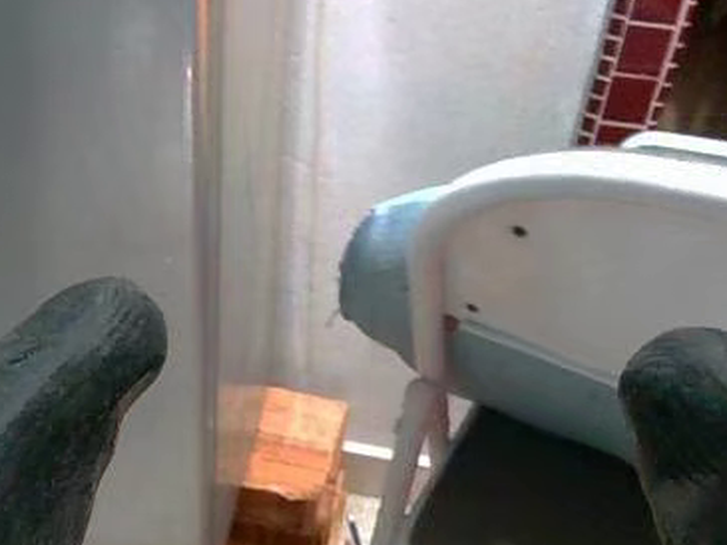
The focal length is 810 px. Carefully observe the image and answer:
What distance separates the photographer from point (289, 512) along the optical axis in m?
0.906

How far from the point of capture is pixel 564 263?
16.28 inches

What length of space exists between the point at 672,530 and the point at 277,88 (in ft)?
2.463

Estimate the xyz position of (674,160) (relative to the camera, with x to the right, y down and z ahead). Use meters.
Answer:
(0.131, -0.047, 0.356)

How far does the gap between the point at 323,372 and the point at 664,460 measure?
984 millimetres

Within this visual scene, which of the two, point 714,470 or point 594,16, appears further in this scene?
point 594,16

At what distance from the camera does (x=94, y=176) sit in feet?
1.607

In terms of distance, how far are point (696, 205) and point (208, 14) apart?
0.276 metres

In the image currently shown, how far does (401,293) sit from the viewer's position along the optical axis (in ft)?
1.782

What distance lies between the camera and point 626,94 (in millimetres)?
836

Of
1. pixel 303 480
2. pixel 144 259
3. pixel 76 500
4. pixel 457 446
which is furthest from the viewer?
pixel 303 480

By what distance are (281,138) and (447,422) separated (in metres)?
0.368

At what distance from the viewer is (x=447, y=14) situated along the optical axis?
33.46 inches

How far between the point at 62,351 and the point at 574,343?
41.1 cm

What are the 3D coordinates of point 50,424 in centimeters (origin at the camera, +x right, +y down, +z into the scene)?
(-2.9, 1.4, 7.2)

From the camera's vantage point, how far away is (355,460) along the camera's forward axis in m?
1.122

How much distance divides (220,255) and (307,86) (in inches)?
15.40

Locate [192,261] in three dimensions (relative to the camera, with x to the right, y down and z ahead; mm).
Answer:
(-114, -7, 520)

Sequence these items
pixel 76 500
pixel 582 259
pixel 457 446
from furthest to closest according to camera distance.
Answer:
pixel 457 446 → pixel 582 259 → pixel 76 500

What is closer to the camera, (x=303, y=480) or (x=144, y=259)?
(x=144, y=259)

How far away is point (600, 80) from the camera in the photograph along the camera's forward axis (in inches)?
32.94

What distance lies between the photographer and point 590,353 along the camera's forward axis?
0.461 m

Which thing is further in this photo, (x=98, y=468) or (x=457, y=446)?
(x=457, y=446)
